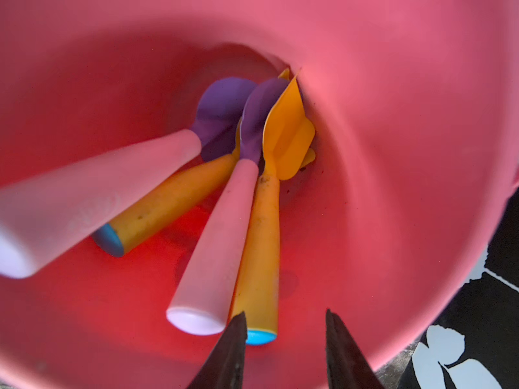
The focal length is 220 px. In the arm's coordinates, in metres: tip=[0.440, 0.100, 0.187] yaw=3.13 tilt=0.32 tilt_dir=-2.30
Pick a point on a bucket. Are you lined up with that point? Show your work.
Bucket: pixel (100, 335)
Spot straight below the gripper: (277, 302)
Error right in the image ≈ -0.078 m
Error up in the image ≈ -0.005 m
Image right, in the arm's axes = (cos(yaw), sin(yaw)) = (cos(3.13), sin(3.13)) = (-1.000, 0.012)
Image up, in the arm's axes = (-sin(yaw), cos(yaw)) = (-0.012, -1.000)
Move = error right × image right + error up × image up = -0.078 × (-1.000, 0.012) + (-0.005) × (-0.012, -1.000) = (0.078, 0.004) m
Target = tip + move = (0.440, 0.100) + (0.078, 0.004) = (0.518, 0.104) m
Distance to move = √(0.078² + 0.004²) = 0.078 m
Lined up (within 0.02 m)? 0.078 ≥ 0.02, so no
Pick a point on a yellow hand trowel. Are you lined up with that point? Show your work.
Yellow hand trowel: pixel (288, 128)
Spot straight below the gripper: (277, 302)
Error right in the image ≈ 0.020 m
Error up in the image ≈ 0.082 m
Image right, in the arm's axes = (cos(yaw), sin(yaw)) = (cos(3.13), sin(3.13)) = (-1.000, 0.012)
Image up, in the arm's axes = (-sin(yaw), cos(yaw)) = (-0.012, -1.000)
Move = error right × image right + error up × image up = 0.020 × (-1.000, 0.012) + 0.082 × (-0.012, -1.000) = (-0.021, -0.082) m
Target = tip + move = (0.440, 0.100) + (-0.021, -0.082) = (0.419, 0.018) m
Distance to move = √((-0.021)² + (-0.082)²) = 0.085 m
Lined up (within 0.02 m)? 0.085 ≥ 0.02, so no
